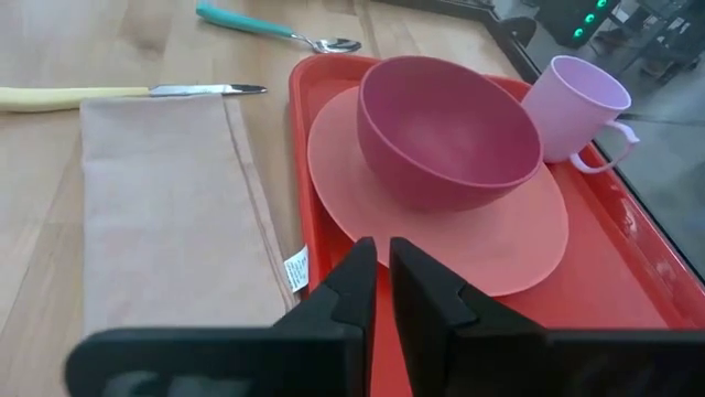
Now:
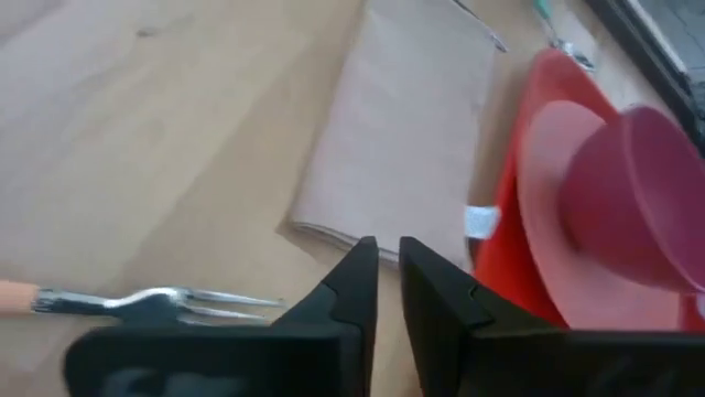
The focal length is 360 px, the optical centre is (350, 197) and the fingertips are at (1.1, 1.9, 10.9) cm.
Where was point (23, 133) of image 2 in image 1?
out of view
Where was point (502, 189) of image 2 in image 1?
[308, 209]
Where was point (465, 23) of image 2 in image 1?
[190, 105]
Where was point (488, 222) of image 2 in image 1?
[306, 261]
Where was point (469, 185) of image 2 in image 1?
[276, 240]
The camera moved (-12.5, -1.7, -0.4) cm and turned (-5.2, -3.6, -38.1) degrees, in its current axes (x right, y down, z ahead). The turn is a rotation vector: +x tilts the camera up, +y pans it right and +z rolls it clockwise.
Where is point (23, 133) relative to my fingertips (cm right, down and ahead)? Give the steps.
Same point in image 1: out of view, so can't triangulate
Depth: about 14.4 cm
Right of the camera: about -13.3 cm
Down from the camera: about -2.6 cm
Offset = (right, down, depth) - fingertips = (-13.3, -2.6, 14.4) - (1.1, 1.9, 10.9) = (-14.4, -4.5, 3.5) cm
Between the fingers? no
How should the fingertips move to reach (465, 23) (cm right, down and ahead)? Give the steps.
Same point in image 1: (190, 105)
Lens distortion: small
Corrected for the turn = (190, 105) rotated by (5.2, 3.6, 38.1) degrees = (311, -1)
Shift in x = 311 - 465 = -154 px
Pixels from centre = 311 - 350 = -39 px
Depth = (focal length * move right - pixels from centre * move ahead) / shift = (360 * (-12.5) - (-39) * (-0.4)) / (-154) = (-4500 - 15.6) / (-154) = -4515.6 / (-154) = 29.3 cm
Right of the camera = (x - centre x) * depth / focal length = (465 - 350) * 29.3 / 360 = 9.4 cm
Down from the camera = (y - centre y) * depth / focal length = (23 - 197) * 29.3 / 360 = -14.2 cm
Offset = (right, down, depth) - fingertips = (9.4, -14.2, 29.3) - (1.1, 1.9, 10.9) = (8.3, -16.1, 18.4) cm
Between the fingers? no
